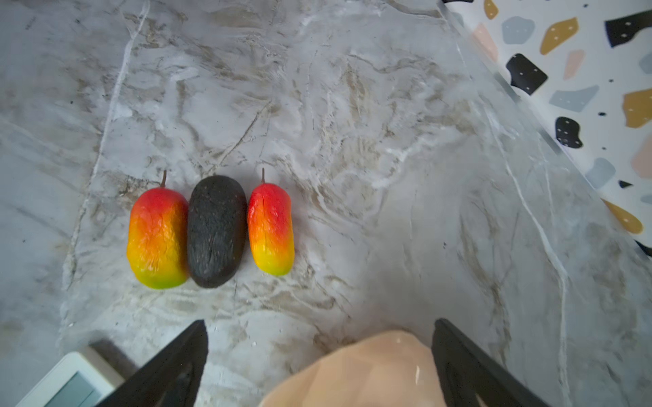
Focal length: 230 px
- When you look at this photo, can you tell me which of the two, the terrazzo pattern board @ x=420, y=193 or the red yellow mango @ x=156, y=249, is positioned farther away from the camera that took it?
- the terrazzo pattern board
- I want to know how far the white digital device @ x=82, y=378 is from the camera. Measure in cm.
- 17.6cm
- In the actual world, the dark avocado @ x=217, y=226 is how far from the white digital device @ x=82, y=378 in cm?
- 14.9cm
